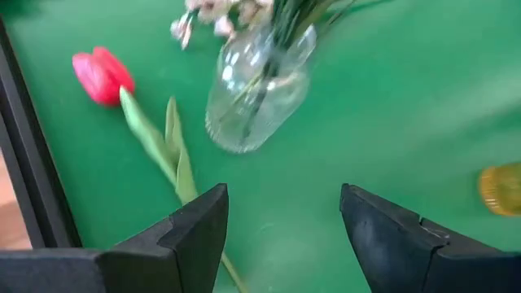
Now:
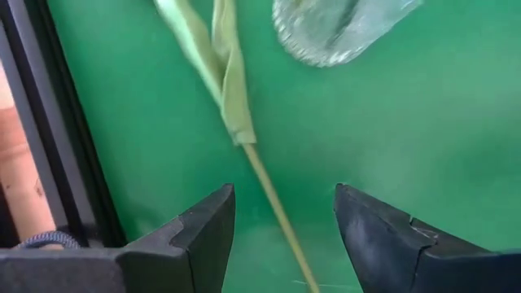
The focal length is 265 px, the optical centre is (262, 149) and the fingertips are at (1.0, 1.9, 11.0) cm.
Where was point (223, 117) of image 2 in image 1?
[177, 192]
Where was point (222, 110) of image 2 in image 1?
[176, 187]
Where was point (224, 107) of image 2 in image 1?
[177, 185]
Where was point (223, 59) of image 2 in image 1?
[175, 155]
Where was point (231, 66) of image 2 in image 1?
[181, 158]
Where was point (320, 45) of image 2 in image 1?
[236, 141]
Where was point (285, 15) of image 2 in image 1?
[213, 126]
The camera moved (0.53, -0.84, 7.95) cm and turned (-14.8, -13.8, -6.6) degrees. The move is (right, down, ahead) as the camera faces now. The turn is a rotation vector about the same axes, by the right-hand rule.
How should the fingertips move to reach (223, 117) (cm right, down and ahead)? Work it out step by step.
Same point in image 1: (177, 192)
Lens distortion: small
Without the rotation = (177, 192) rotated by (14.8, 13.8, 6.6) degrees = (244, 117)
Shift in x = 244 - 223 = 21 px
Pixels from centre = 244 - 262 = -18 px
Depth = (focal length × move right - pixels from centre × move ahead) / shift = (265 × 0.53 - (-18) × 7.95) / 21 = (140.45 - (-143.1)) / 21 = 283.55 / 21 = 13.5 cm
Right of the camera = (x - centre x) × depth / focal length = (223 - 262) × 13.5 / 265 = -2.0 cm
Down from the camera = (y - centre y) × depth / focal length = (117 - 149) × 13.5 / 265 = -1.6 cm
From the fingertips = (right, down, depth) - fingertips = (-2.0, -1.6, 13.5) - (1.0, 1.9, 11.0) = (-3.0, -3.5, 2.5) cm
If I closed now, would that point be between the fingertips? no
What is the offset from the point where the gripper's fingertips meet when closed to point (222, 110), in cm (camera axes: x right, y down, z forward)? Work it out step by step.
Same point in image 1: (176, 187)
Lens distortion: small
Without the rotation = (176, 187) rotated by (14.8, 13.8, 6.6) degrees = (243, 112)
Shift in x = 243 - 222 = 21 px
Pixels from centre = 243 - 262 = -19 px
Depth = (focal length × move right - pixels from centre × move ahead) / shift = (265 × 0.53 - (-19) × 7.95) / 21 = (140.45 - (-151.05)) / 21 = 291.5 / 21 = 13.9 cm
Right of the camera = (x - centre x) × depth / focal length = (222 - 262) × 13.9 / 265 = -2.1 cm
Down from the camera = (y - centre y) × depth / focal length = (110 - 149) × 13.9 / 265 = -2.0 cm
From the fingertips = (right, down, depth) - fingertips = (-2.1, -2.0, 13.9) - (1.0, 1.9, 11.0) = (-3.1, -3.9, 2.9) cm
If I closed now, would that point be between the fingertips? no
